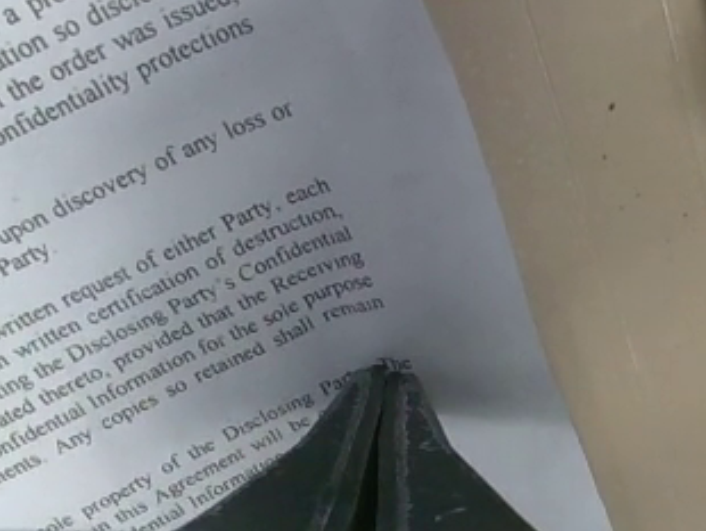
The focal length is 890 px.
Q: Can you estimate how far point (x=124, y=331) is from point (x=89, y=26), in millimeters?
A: Approx. 45 mm.
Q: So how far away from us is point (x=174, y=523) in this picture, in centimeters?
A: Approx. 15.6 cm.
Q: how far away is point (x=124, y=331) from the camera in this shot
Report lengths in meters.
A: Approx. 0.138 m.
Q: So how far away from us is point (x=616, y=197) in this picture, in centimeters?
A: Approx. 14.2 cm.
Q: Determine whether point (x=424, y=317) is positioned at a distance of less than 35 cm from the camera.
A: Yep.
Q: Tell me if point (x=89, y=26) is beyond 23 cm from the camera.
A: Nope.
